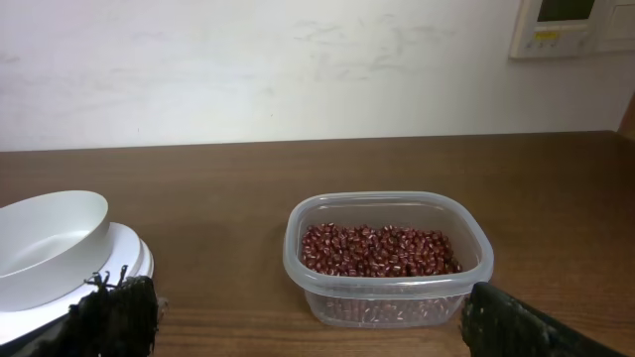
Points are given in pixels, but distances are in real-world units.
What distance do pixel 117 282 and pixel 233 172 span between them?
0.884 ft

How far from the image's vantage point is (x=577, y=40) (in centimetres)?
52.8

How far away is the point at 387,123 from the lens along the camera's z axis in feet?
2.01

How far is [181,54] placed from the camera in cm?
55.3

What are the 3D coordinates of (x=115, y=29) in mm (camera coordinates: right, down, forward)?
(-334, -249, 535)

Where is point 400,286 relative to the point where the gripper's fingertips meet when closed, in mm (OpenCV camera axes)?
(59, 39, 125)

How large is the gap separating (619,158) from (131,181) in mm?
789

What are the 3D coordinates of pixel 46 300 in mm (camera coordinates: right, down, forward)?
(-214, 99, 254)

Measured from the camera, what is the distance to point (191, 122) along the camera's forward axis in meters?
0.61

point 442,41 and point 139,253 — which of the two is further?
point 442,41

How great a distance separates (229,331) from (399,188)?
0.963 feet

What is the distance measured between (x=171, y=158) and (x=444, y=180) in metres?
0.47

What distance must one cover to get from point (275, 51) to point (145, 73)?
237 mm

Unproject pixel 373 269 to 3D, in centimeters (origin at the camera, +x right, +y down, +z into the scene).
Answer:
(4.8, 7.5, 26.1)

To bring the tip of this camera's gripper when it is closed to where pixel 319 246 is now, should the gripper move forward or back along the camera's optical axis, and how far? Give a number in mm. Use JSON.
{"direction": "forward", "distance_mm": 193}

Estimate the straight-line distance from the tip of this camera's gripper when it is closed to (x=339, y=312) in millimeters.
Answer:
178

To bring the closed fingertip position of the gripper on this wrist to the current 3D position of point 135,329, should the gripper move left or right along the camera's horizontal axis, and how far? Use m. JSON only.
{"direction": "left", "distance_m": 0.047}

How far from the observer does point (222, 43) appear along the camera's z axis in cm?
54.4

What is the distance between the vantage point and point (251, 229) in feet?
1.29

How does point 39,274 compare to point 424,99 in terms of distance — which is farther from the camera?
point 424,99

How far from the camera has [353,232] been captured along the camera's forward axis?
0.30m

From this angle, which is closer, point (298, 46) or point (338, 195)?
point (338, 195)

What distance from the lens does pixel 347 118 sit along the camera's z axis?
0.61m

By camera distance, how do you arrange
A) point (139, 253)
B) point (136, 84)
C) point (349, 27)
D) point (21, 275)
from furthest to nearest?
point (136, 84) > point (349, 27) > point (139, 253) > point (21, 275)

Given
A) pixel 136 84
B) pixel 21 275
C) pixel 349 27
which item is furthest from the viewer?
pixel 136 84

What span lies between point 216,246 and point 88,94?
441mm

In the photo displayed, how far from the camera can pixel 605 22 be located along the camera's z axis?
0.52 meters
